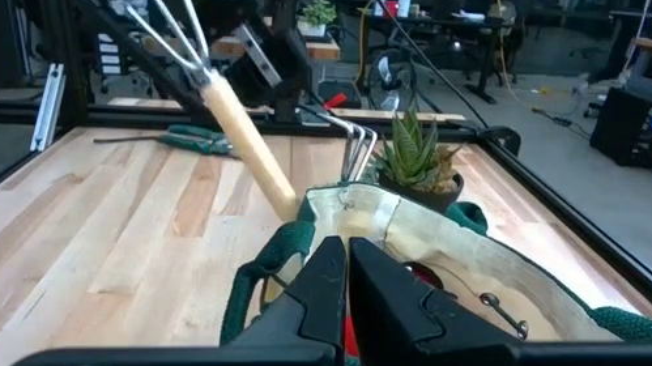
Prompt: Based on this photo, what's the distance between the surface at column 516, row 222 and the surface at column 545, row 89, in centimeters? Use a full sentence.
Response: A straight line from the surface at column 516, row 222 to the surface at column 545, row 89 would be 518.2 centimetres long.

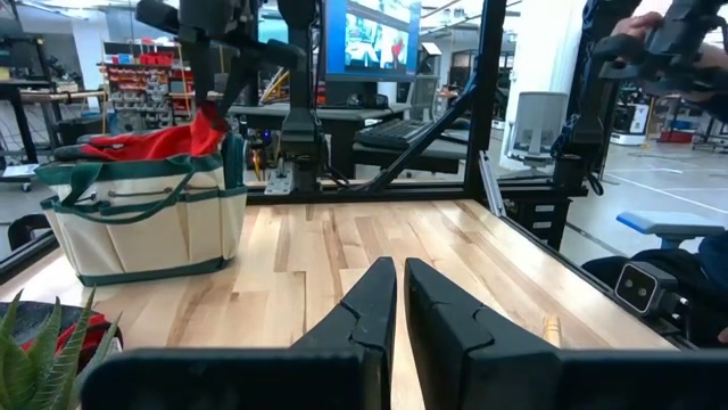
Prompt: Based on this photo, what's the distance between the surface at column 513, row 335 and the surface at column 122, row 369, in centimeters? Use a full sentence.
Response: A straight line from the surface at column 513, row 335 to the surface at column 122, row 369 would be 5.6 centimetres long.

